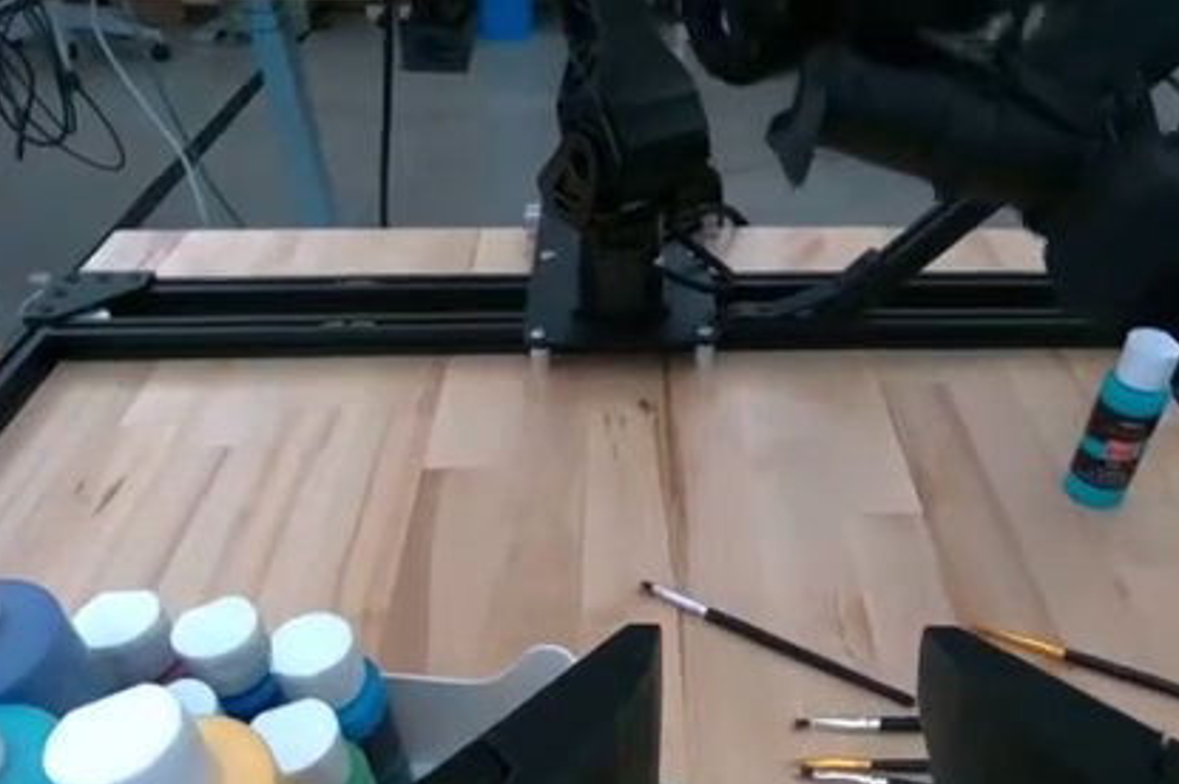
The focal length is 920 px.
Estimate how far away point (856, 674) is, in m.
0.42
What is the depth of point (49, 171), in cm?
276.2
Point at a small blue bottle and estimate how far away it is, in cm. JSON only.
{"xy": [1137, 387], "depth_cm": 46.4}
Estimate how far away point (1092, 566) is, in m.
0.48
